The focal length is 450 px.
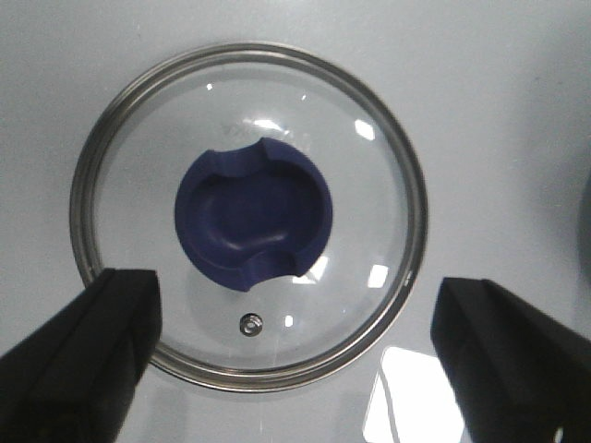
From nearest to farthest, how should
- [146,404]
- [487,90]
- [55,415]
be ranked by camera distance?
[55,415], [146,404], [487,90]

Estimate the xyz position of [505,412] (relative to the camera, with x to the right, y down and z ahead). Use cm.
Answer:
(3.3, 3.3, 7.1)

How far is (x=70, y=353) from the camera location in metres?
0.073

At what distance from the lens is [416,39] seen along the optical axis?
0.242m

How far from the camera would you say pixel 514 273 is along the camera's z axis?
0.780 feet

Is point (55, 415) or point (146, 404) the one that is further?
point (146, 404)

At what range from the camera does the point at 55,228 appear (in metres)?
0.223

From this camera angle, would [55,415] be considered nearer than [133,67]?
Yes

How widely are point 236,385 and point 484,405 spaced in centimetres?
16.4

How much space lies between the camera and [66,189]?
0.738 ft

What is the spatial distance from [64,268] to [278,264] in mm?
116

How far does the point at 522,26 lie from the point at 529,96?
3.9 cm

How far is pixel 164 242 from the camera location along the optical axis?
22.6cm

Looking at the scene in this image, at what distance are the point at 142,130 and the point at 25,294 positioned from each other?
9.7cm

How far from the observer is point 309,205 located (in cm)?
18.1

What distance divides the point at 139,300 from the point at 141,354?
10mm

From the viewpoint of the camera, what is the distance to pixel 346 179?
0.234m

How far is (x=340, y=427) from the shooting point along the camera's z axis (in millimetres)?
227

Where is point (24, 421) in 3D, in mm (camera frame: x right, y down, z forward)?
(-37, 30, 63)

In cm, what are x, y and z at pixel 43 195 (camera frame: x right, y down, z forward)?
(-12.4, -0.3, 22.4)

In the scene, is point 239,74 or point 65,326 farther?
point 239,74

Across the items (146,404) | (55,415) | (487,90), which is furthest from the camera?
(487,90)

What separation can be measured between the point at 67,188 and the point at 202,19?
0.358 ft
